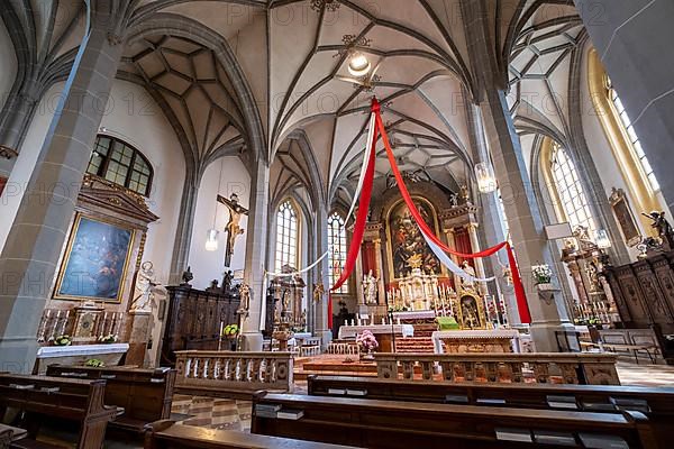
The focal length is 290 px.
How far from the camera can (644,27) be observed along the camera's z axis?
4.31 feet

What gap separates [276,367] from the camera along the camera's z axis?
4.88 metres

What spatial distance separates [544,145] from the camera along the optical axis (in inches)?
522

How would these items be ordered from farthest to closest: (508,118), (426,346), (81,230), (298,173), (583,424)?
(298,173) → (426,346) → (81,230) → (508,118) → (583,424)

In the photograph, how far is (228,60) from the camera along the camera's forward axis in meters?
8.77

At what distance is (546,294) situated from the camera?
490cm

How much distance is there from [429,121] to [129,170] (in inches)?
450

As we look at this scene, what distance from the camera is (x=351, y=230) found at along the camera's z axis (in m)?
17.4

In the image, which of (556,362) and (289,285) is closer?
(556,362)

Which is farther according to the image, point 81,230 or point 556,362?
point 81,230

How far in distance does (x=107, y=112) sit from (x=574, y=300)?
59.6ft

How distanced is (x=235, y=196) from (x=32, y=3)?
7372 millimetres

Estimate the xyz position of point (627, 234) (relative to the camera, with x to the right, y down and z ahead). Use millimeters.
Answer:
(9316, 306, 9172)

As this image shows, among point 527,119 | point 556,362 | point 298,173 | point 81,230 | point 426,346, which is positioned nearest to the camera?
point 556,362

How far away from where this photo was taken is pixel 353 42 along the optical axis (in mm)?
9172

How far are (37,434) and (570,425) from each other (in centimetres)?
467

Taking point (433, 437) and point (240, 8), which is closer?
point (433, 437)

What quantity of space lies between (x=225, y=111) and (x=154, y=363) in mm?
8486

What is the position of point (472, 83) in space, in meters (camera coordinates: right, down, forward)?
(3.40, -3.54, 7.18)

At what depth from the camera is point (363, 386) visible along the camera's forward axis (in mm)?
2697

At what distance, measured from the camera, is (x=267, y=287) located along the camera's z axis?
41.2 feet

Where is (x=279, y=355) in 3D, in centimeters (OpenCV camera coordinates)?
(-100, 225, 492)

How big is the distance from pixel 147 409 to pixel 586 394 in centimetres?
414
